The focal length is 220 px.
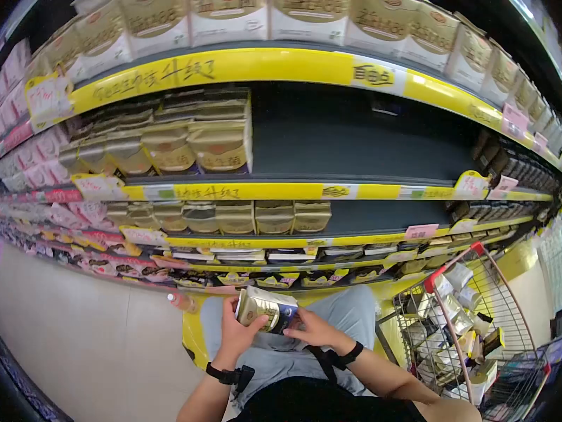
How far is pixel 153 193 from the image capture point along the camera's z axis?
15.64 inches

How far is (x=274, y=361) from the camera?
50.7cm

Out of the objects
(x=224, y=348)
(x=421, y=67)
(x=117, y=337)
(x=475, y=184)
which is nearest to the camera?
(x=421, y=67)

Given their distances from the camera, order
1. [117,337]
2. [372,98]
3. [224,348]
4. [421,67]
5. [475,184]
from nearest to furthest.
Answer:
1. [421,67]
2. [224,348]
3. [475,184]
4. [372,98]
5. [117,337]

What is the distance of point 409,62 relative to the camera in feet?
0.688

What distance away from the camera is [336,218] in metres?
0.564

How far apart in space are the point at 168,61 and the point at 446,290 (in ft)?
3.346

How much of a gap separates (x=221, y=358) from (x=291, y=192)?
1.250 feet

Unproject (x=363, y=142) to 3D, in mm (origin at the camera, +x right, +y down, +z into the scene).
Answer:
(239, -196, 570)

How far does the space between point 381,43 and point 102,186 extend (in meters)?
0.592

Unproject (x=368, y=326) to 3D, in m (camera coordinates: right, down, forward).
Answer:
(0.279, 0.375, 0.584)

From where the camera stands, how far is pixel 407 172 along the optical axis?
561 millimetres

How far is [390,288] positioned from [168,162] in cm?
123.1

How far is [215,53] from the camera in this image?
0.624 ft

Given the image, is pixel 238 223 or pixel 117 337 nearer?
pixel 238 223

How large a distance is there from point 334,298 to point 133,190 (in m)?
0.747

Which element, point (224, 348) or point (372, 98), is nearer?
point (224, 348)

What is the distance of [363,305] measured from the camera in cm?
62.2

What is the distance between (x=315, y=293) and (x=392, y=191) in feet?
2.189

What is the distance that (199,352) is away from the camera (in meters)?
0.898

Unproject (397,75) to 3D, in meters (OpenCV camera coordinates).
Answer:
(0.148, -0.170, 0.205)

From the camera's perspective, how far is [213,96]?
13.88 inches
